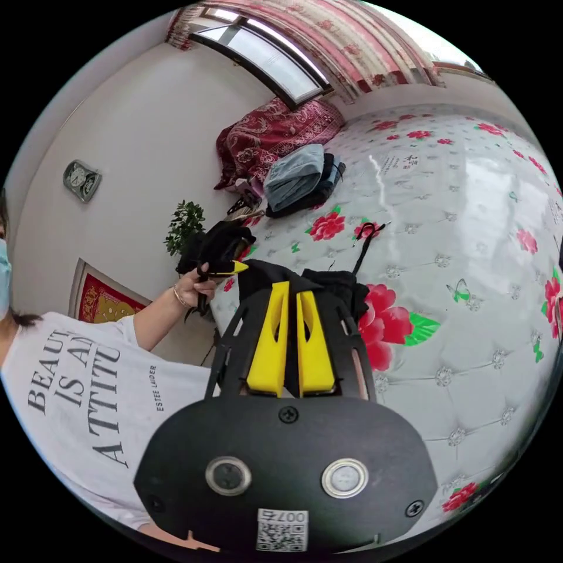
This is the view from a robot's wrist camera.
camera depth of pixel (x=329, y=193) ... 65.6 cm
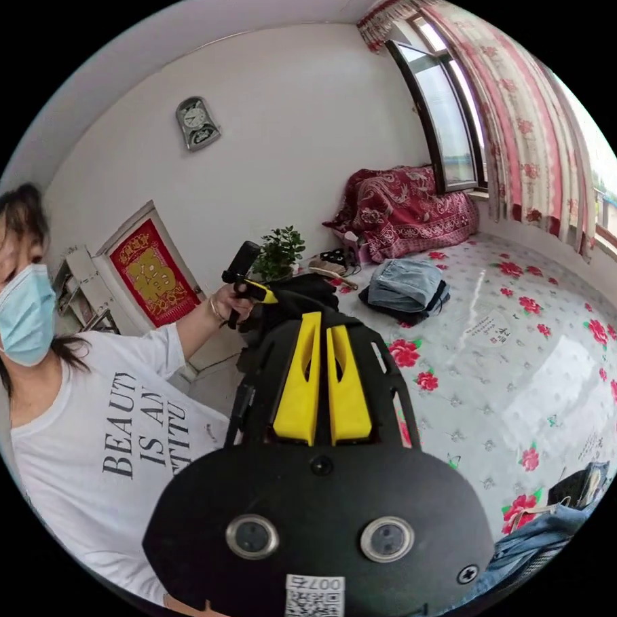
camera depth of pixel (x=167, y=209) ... 129.9 cm
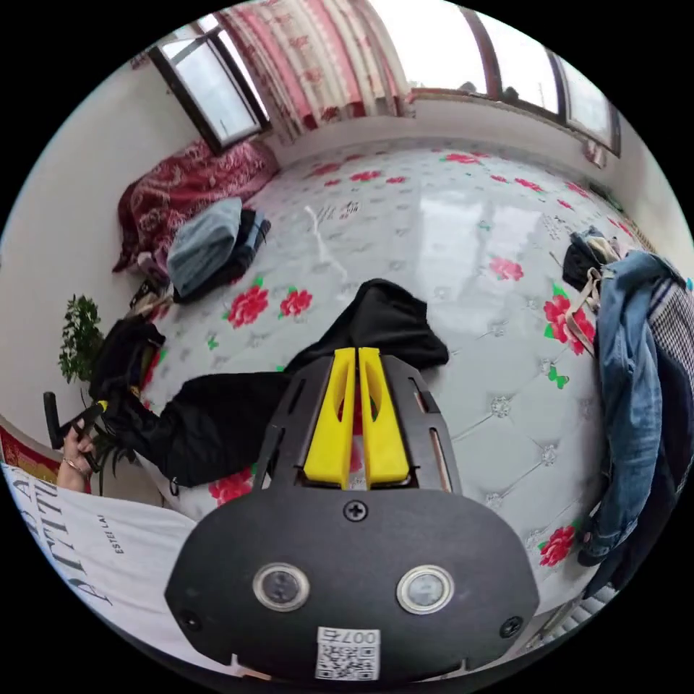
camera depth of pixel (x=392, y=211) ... 55.0 cm
